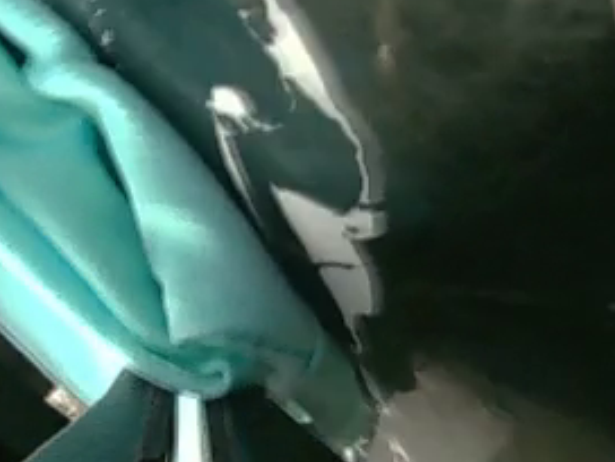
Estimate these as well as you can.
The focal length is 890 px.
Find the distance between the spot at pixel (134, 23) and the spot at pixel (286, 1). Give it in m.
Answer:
0.036 m
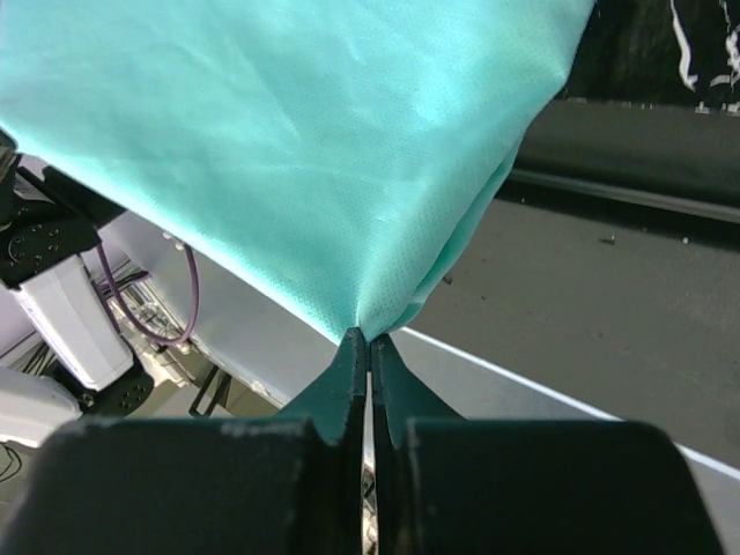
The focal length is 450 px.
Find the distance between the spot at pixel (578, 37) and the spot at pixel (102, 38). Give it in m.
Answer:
0.199 m
